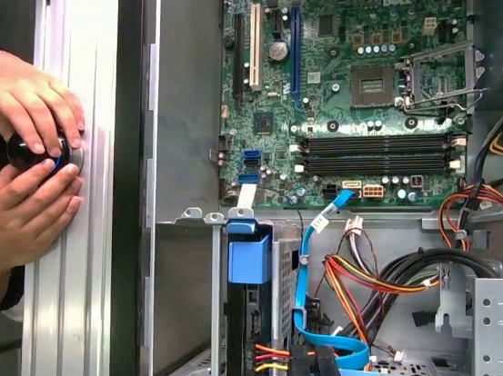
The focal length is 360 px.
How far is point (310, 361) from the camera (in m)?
0.143
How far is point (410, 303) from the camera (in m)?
0.357
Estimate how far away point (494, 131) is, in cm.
31.9
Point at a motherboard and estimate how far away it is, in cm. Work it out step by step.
Position in the image: (348, 94)
Edge pixels: (222, 104), (470, 104)
Size in the image = 470 - 222 = 248 px
Actual size ≈ 24.7 cm
Depth = focal length · actual size / size in the image = 360 · 24.7 / 248 = 35.9 cm
